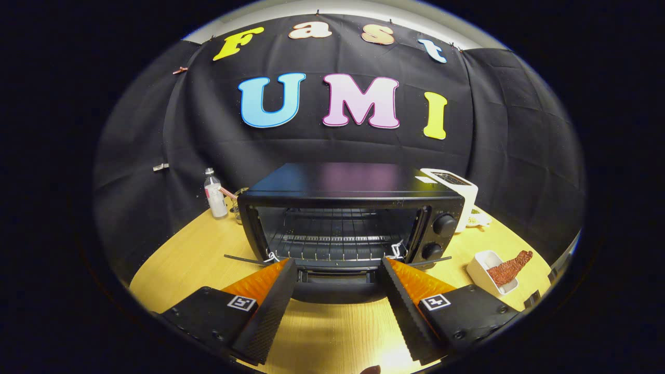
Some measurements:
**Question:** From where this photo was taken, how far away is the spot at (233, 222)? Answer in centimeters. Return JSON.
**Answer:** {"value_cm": 46.5}

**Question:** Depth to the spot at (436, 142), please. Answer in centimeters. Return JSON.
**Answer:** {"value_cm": 76.3}

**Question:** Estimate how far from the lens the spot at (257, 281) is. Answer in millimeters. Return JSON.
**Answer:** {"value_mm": 96}

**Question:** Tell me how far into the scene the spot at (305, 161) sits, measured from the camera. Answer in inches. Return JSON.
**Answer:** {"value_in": 29.6}

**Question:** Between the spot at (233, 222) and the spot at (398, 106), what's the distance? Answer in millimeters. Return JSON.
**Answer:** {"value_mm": 881}

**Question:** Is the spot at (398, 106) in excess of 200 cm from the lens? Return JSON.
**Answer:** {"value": false}

